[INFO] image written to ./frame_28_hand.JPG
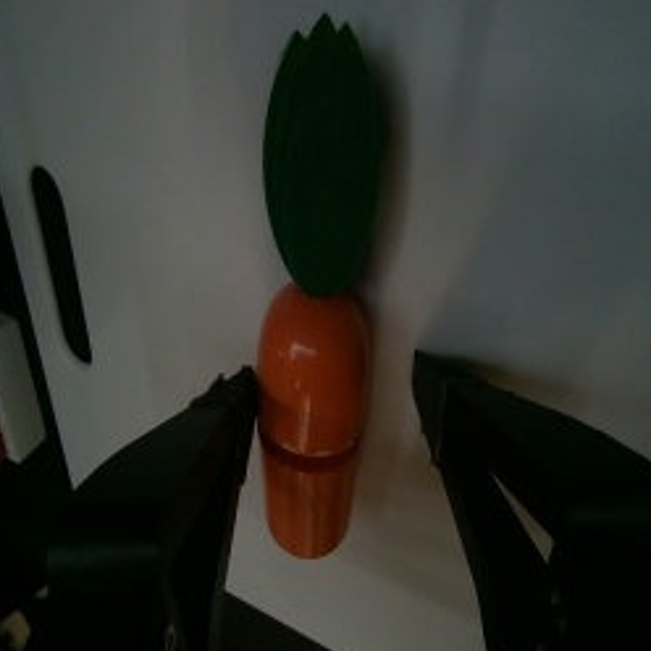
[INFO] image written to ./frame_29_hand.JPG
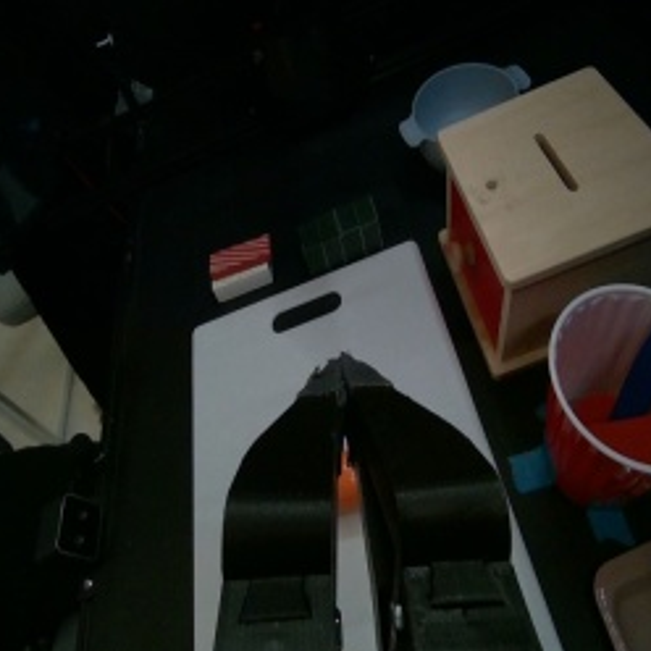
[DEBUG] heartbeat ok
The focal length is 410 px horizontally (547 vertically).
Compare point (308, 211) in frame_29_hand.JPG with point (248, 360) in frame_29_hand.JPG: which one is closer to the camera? point (248, 360) in frame_29_hand.JPG
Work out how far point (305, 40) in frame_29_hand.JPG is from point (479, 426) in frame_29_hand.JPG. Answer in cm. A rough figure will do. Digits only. 50
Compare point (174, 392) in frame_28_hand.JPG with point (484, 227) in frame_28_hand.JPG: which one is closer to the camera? point (484, 227) in frame_28_hand.JPG
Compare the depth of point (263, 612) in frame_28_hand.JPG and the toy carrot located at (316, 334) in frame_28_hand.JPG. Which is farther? point (263, 612) in frame_28_hand.JPG
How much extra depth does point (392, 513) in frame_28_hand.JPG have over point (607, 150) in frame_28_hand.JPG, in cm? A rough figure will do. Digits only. 8
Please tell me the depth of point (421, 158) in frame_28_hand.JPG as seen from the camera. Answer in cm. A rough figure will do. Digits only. 14
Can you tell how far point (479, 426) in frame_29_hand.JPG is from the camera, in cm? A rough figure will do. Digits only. 39
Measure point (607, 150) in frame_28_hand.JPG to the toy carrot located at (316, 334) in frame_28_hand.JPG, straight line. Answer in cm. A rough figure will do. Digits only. 9
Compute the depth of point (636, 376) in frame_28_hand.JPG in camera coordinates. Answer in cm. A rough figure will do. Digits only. 13
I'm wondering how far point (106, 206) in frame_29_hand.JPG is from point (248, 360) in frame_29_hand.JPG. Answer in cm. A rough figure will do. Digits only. 48
